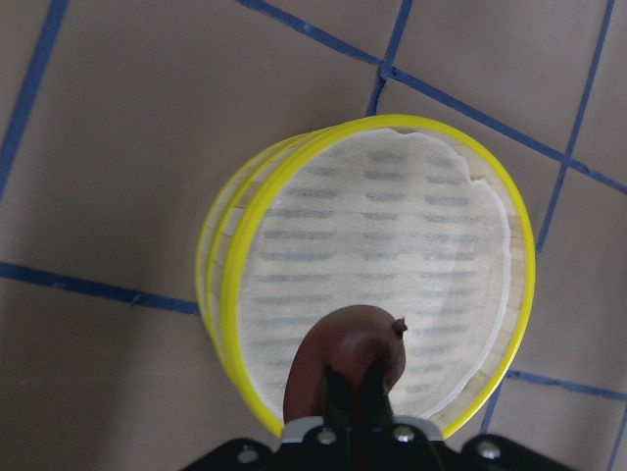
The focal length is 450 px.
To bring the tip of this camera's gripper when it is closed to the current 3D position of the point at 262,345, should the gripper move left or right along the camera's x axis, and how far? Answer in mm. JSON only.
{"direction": "left", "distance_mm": 45}

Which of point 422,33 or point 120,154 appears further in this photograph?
point 422,33

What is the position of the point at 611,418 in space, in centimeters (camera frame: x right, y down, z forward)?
(37.5, 23.0, 57.4)

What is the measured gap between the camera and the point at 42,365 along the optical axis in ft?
1.046

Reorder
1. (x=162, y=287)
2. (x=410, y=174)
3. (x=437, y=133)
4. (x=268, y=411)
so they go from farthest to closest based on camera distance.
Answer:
(x=162, y=287), (x=410, y=174), (x=437, y=133), (x=268, y=411)

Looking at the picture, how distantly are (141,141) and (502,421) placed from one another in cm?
46.0

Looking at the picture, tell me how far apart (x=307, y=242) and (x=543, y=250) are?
1.069ft

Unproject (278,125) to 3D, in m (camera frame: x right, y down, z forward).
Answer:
(-0.030, -0.090, 0.366)

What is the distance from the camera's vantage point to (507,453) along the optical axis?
10.4 cm

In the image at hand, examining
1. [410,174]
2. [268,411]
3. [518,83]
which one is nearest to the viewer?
[268,411]

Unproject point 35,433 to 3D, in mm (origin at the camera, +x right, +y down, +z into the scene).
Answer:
(-199, 139, 321)

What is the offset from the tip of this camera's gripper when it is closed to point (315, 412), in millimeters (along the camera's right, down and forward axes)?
(-13, 5, 3)

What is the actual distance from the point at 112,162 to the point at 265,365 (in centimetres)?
17.9

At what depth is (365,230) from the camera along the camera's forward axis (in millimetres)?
308

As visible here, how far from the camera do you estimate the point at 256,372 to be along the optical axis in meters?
0.268

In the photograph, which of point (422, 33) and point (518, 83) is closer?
point (422, 33)

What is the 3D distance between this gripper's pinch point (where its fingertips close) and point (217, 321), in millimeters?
122

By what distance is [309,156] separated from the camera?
25.5 cm

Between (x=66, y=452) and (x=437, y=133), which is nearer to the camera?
(x=437, y=133)

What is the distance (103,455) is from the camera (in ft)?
1.118

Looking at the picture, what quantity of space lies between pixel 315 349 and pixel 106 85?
25.3 cm

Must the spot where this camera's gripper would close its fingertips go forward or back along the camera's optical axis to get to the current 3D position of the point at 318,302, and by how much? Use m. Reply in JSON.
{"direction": "forward", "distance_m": 0.137}

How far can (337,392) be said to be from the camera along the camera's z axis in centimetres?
14.1

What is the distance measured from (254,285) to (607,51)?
0.485m

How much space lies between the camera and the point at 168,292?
0.347m

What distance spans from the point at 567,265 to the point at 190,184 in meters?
0.421

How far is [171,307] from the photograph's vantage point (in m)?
0.349
